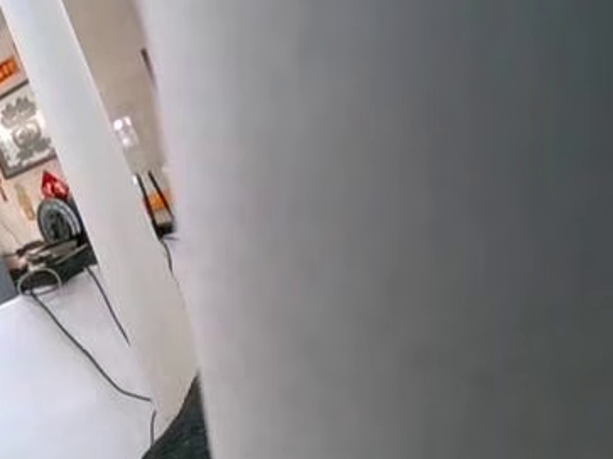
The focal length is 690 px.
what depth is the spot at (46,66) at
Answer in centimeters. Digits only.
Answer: 31.6
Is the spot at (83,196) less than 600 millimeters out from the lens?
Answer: Yes.
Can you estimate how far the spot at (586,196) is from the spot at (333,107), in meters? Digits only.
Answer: 0.018
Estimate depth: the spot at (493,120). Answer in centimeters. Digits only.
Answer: 4.4
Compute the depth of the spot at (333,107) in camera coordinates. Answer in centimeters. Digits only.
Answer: 4.7
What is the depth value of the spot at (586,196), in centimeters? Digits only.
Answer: 4.4
